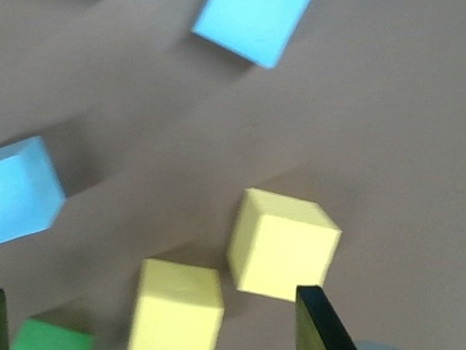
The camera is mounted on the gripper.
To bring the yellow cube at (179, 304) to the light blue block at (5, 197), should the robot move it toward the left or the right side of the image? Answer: Left.
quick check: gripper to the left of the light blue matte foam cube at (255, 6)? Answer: Yes.
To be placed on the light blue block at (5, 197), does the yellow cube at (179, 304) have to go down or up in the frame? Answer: Up.
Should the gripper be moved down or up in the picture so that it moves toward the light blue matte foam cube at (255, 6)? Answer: Up.
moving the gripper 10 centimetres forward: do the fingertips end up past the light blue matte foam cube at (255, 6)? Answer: No.
